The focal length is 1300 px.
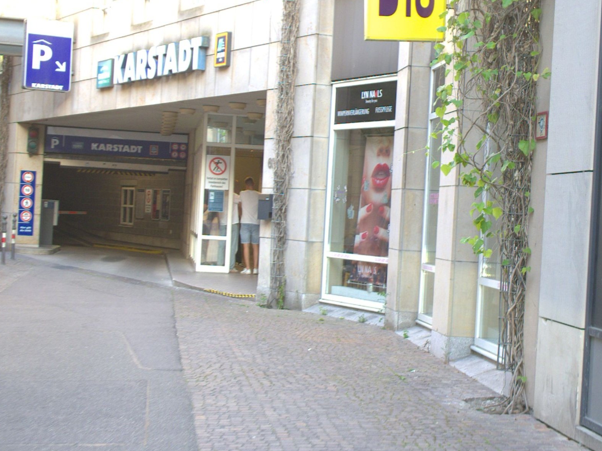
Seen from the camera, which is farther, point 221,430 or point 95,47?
point 95,47

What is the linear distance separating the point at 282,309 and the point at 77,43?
1186 cm

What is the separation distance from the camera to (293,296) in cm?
1911

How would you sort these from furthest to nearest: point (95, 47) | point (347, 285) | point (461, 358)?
1. point (95, 47)
2. point (347, 285)
3. point (461, 358)

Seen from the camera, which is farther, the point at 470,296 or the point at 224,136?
the point at 224,136

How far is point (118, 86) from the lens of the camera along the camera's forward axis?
86.4ft

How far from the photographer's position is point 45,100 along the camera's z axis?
30.8 meters

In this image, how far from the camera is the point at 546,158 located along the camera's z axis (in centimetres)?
981

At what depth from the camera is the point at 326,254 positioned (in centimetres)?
1872

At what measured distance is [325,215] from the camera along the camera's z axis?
18.7m

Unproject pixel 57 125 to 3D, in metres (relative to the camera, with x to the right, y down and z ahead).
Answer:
(-6.09, -2.48, 32.58)

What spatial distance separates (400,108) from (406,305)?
2.88 m

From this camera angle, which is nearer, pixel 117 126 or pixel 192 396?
pixel 192 396

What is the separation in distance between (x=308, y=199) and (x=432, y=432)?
401 inches

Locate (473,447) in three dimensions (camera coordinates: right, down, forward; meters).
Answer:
(1.09, 1.40, 8.27)

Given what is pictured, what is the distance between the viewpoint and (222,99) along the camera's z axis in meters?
22.5

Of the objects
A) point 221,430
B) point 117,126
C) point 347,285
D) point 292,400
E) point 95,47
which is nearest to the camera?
point 221,430

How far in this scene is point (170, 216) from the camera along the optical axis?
121 ft

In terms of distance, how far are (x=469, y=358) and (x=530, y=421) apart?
3487 mm

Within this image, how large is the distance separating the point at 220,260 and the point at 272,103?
6.70 meters

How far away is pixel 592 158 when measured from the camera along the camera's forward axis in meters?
8.45

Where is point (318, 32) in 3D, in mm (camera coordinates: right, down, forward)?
(257, -2742, 18668)

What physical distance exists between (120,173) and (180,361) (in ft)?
96.0
